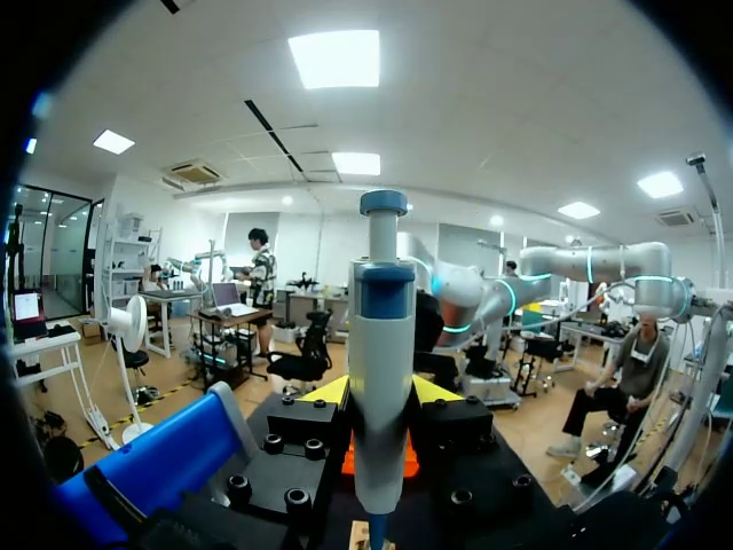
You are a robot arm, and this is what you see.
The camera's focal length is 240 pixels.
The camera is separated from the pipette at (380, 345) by 8.2 cm.
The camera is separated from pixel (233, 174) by 310.1 cm.
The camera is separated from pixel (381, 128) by 207.4 cm.
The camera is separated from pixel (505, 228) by 493.8 cm.
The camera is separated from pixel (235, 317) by 171.8 cm.
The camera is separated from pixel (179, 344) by 250.2 cm.
